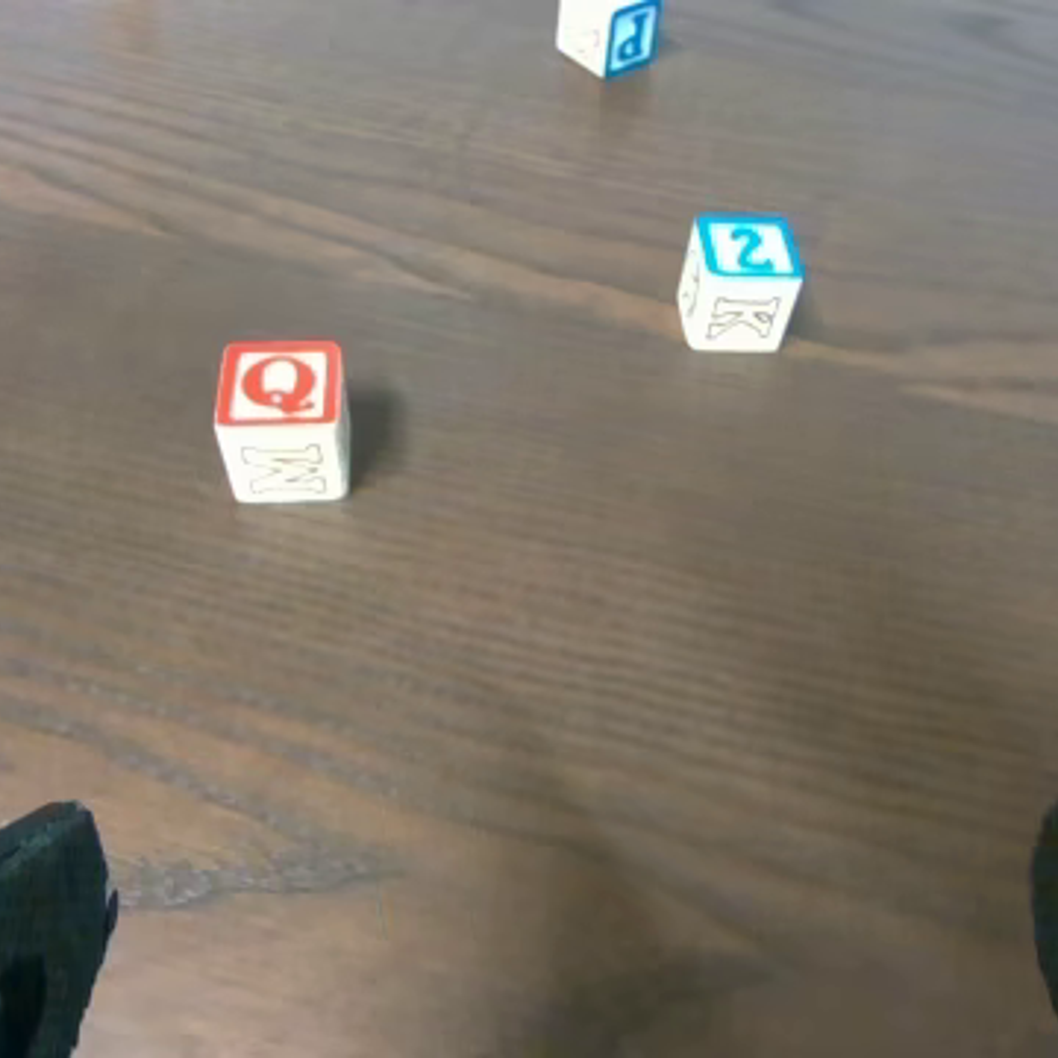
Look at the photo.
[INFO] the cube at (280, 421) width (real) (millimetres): 32
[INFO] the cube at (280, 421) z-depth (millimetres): 234
